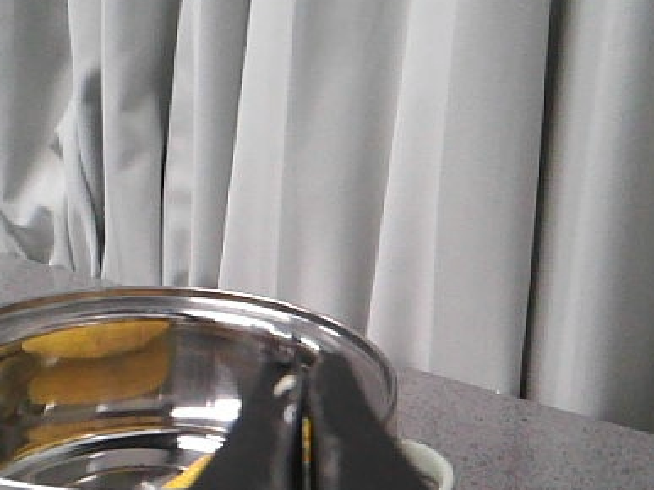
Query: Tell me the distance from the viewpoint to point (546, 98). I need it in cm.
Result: 70.2
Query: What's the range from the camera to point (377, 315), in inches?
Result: 31.4
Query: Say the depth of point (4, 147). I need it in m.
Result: 0.993
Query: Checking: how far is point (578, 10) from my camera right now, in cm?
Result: 66.5
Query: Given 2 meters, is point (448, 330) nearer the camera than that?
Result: yep
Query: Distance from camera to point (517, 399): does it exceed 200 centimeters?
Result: nope
